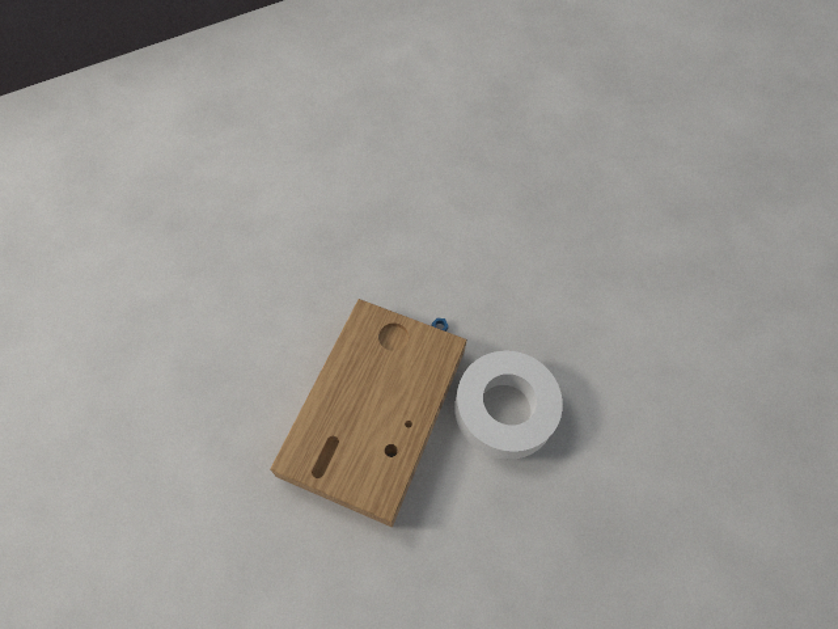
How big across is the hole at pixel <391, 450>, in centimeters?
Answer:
0.8
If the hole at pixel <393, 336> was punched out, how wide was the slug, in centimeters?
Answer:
1.9
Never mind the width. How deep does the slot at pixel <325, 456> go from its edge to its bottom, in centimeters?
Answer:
0.7
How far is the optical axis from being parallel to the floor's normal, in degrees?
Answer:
27
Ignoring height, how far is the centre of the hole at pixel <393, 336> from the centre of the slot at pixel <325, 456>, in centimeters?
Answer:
8.3
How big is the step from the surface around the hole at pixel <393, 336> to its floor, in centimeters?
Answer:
0.5
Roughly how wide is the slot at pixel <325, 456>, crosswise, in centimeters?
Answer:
0.7
